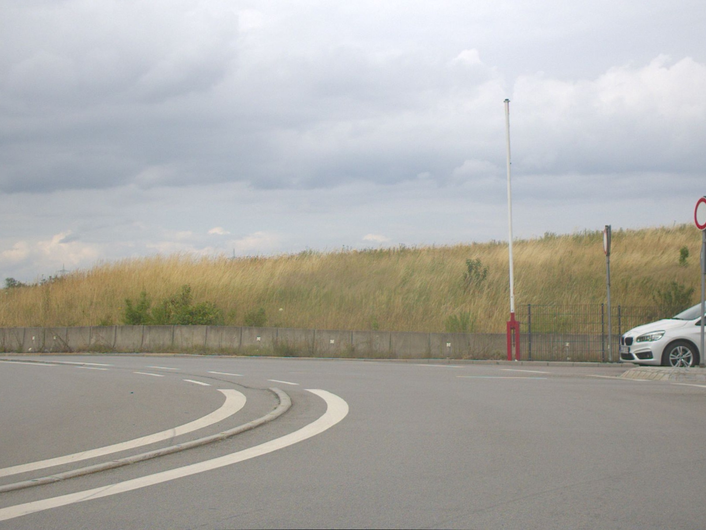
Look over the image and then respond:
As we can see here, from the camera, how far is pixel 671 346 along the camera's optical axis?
29085mm

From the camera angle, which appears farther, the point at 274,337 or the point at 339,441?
the point at 274,337

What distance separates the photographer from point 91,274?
54150 mm

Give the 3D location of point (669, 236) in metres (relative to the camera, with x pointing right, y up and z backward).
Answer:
(11.77, 1.04, -56.35)

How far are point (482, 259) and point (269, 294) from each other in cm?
856

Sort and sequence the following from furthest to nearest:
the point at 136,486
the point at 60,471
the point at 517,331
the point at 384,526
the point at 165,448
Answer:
the point at 517,331 → the point at 165,448 → the point at 60,471 → the point at 136,486 → the point at 384,526

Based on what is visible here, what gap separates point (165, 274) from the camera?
4888 cm

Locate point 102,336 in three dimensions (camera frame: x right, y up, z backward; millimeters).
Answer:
(-7099, -2015, -42690)

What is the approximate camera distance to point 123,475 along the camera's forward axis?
1147 cm

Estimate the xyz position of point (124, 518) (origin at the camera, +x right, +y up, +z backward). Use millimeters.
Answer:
(-1412, -1557, -9328)

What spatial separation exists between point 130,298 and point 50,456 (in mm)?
37074

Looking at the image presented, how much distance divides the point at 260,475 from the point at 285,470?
1.54ft

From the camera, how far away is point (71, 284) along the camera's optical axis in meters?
52.0

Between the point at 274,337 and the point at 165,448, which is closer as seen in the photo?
the point at 165,448

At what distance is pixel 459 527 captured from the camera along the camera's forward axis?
9.23 m

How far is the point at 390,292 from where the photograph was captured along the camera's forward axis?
45.2 m

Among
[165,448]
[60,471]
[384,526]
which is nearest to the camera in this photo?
[384,526]

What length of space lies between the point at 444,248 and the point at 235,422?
3822 cm

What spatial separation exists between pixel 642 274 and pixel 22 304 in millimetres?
20218

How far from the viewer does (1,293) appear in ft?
177

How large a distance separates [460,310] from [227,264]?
28.9ft

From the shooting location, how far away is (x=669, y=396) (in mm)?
22017
